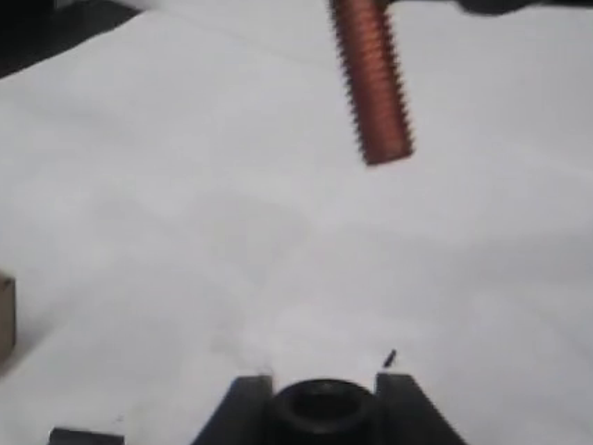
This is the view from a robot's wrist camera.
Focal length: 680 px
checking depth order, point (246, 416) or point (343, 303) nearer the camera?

point (246, 416)

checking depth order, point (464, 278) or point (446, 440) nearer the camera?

point (446, 440)

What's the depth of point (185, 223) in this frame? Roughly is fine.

51cm

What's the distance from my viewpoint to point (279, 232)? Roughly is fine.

52cm

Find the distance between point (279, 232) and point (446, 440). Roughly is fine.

43cm

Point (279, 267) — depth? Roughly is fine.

48cm

